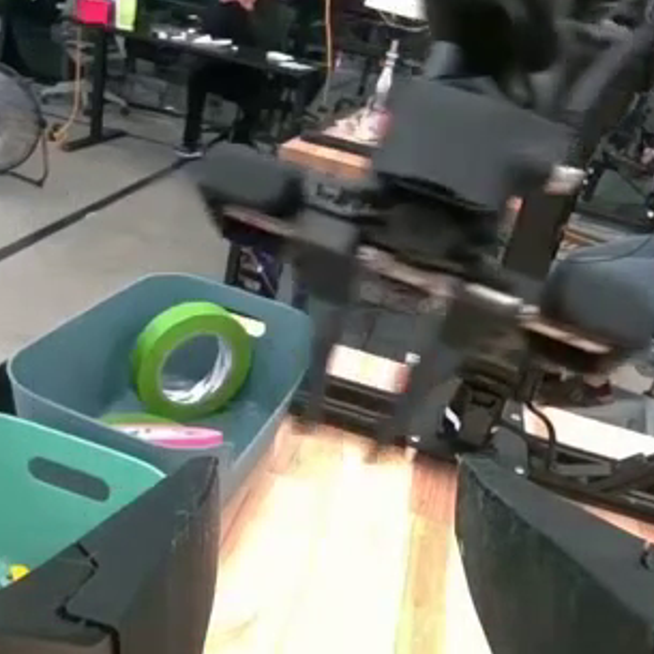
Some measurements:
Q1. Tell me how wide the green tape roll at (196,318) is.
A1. 11.8 cm.

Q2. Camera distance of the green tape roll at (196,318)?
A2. 63.6 cm.

